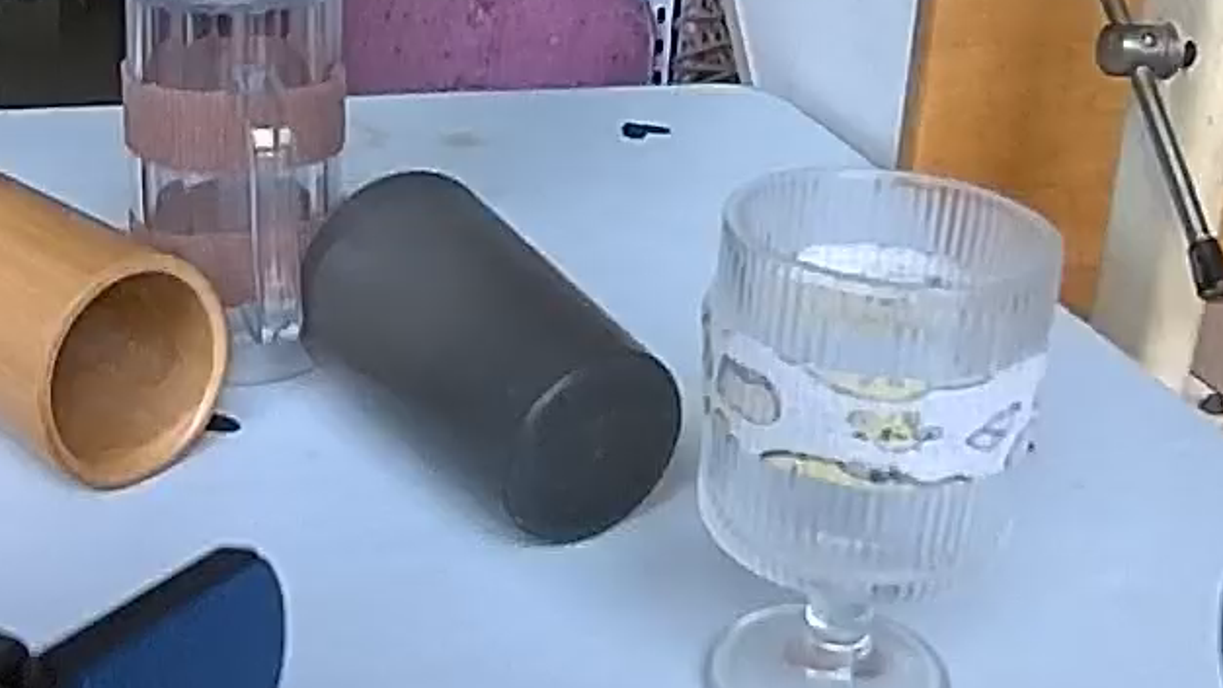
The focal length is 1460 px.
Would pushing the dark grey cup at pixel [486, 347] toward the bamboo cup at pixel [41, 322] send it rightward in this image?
no
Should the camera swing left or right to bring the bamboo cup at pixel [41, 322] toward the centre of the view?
left
